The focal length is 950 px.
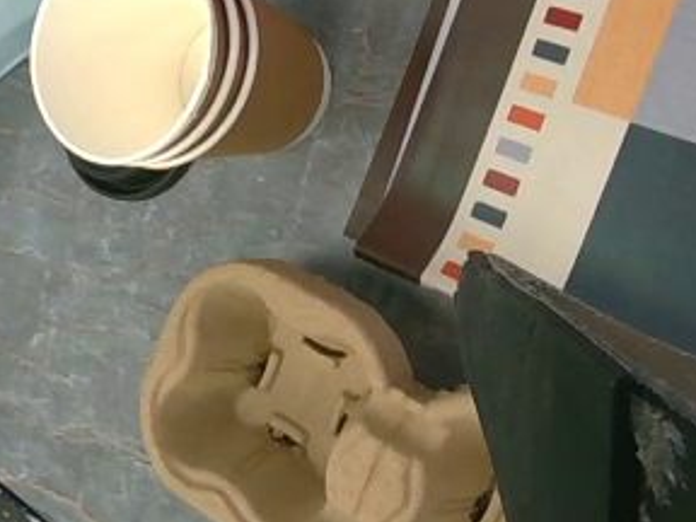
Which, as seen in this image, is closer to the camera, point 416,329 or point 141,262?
point 416,329

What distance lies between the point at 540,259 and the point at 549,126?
0.05 metres

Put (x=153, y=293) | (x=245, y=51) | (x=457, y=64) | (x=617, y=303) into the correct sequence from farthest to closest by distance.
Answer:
(x=153, y=293) > (x=457, y=64) > (x=617, y=303) > (x=245, y=51)

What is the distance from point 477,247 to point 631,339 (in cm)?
29.1

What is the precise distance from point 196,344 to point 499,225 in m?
0.13

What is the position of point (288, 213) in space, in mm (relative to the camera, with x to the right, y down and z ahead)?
(-28, -22, 444)

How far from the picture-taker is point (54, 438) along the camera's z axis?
508mm

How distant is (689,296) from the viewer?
371 millimetres

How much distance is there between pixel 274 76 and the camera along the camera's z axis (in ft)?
1.20

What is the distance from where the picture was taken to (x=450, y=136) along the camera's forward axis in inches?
16.09

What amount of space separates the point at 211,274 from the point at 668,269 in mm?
174

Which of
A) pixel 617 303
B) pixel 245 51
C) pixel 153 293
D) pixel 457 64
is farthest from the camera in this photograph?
pixel 153 293

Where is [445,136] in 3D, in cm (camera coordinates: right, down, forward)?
(4.1, -5.3, 41.0)

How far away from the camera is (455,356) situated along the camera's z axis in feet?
1.35

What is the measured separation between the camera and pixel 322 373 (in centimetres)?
41.6

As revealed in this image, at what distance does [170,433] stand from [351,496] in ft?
0.29

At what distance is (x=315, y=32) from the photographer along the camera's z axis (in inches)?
17.14

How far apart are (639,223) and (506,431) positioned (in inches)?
10.24

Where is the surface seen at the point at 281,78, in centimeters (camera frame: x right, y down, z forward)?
(-2.6, -7.3, 37.3)

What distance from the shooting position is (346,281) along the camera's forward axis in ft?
1.42

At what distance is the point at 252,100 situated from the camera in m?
0.35

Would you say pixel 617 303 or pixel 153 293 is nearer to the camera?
pixel 617 303

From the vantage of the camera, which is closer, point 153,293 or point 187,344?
point 187,344
